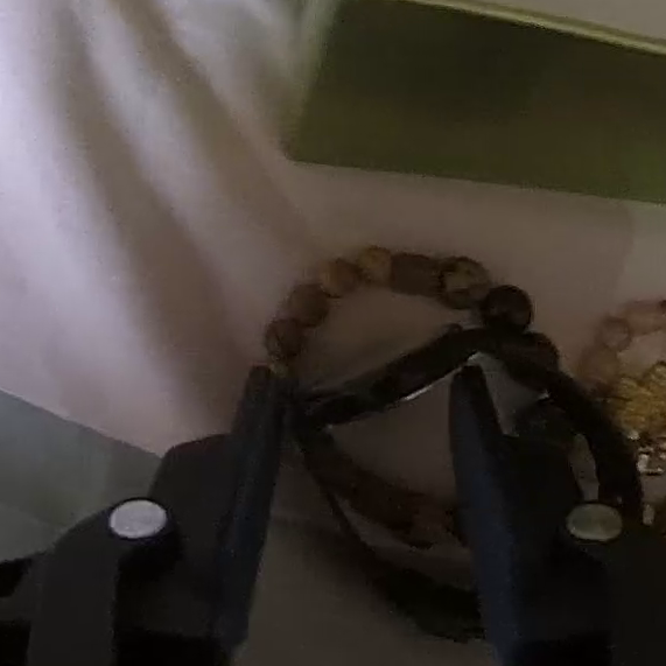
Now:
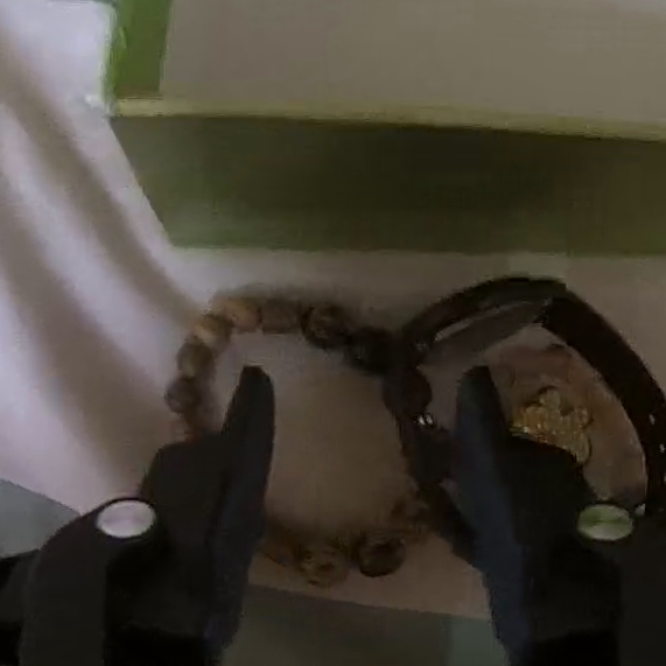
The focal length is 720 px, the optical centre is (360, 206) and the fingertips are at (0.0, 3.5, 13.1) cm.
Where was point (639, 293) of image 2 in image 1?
out of view
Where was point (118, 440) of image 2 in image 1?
[209, 383]
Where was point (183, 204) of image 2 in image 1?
[336, 115]
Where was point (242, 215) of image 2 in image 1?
[387, 128]
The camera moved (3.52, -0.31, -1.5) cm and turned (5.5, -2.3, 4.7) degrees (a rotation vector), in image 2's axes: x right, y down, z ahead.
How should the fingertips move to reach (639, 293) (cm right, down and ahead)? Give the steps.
Same point in image 1: out of view, so can't triangulate
Depth by eye ≈ 17.6 cm
Right of the camera ≈ 7.3 cm
Down from the camera ≈ 2.3 cm
Offset = (right, down, depth) - fingertips = (7.3, 2.3, 17.6) - (0.0, 3.5, 13.1) = (7.3, -1.2, 4.5) cm
Would closing now pinch that exact spot? no
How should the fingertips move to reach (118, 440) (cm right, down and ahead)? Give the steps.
Same point in image 1: (209, 383)
Lens distortion: too large to triangulate
Depth by eye ≈ 15.1 cm
Right of the camera ≈ -5.5 cm
Down from the camera ≈ 5.3 cm
Offset = (right, down, depth) - fingertips = (-5.5, 5.3, 15.1) - (0.0, 3.5, 13.1) = (-5.5, 1.8, 2.0) cm
Would closing now pinch that exact spot? no
